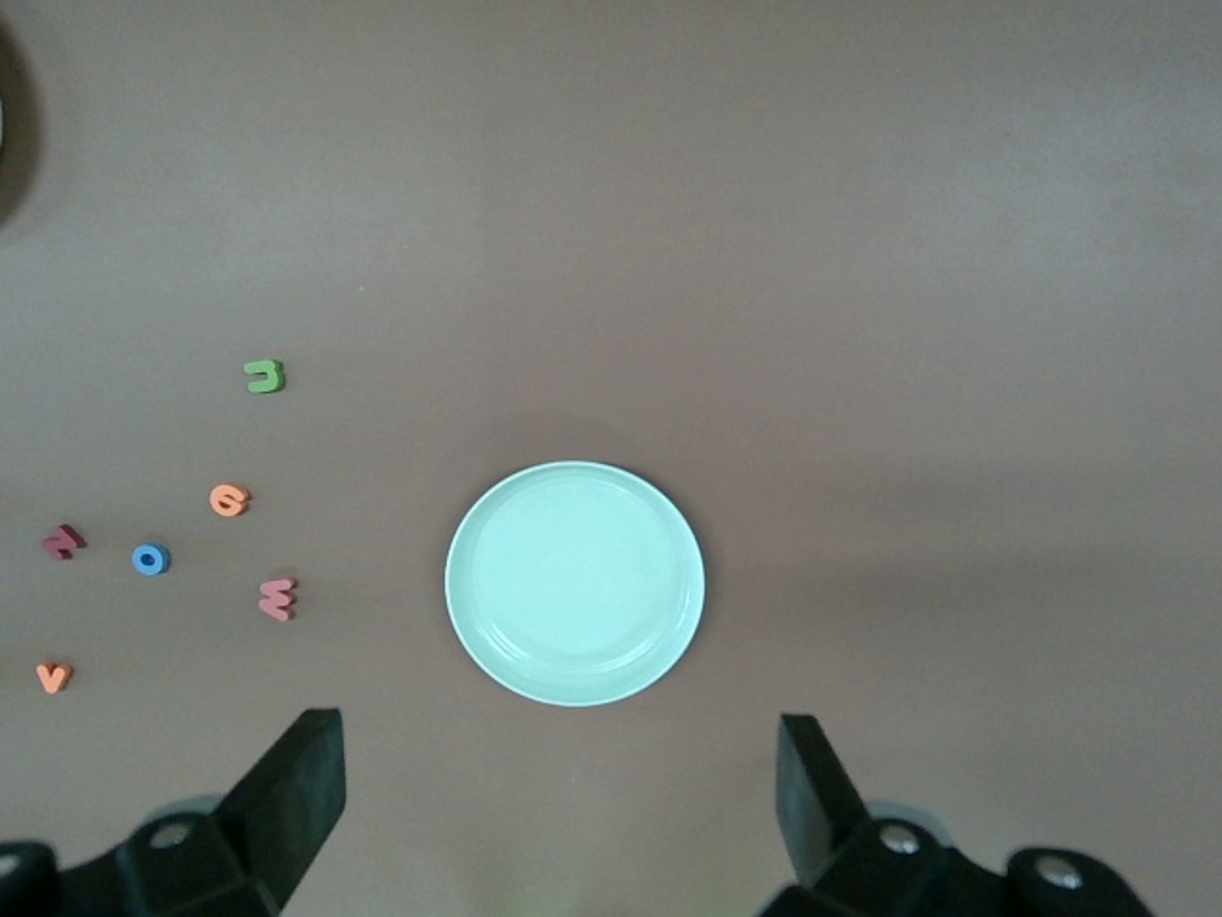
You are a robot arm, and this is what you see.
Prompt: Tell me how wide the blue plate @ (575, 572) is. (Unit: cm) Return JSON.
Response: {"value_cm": 19.7}

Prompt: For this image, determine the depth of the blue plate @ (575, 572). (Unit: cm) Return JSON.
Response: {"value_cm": 58.2}

